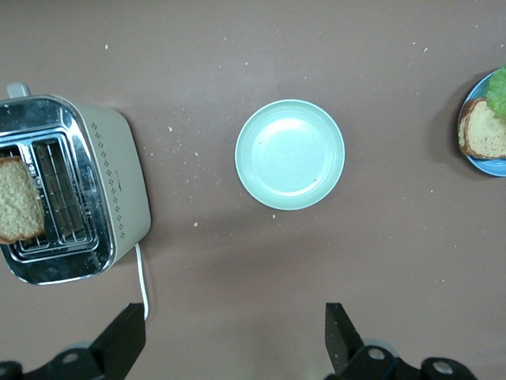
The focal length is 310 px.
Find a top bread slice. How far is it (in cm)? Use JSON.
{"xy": [482, 132], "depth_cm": 53.7}
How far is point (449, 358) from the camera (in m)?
0.655
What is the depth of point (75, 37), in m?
0.532
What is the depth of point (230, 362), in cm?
64.6
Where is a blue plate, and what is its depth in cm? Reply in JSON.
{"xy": [290, 142], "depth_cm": 56.5}
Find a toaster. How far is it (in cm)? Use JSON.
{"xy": [76, 146], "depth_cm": 38.7}
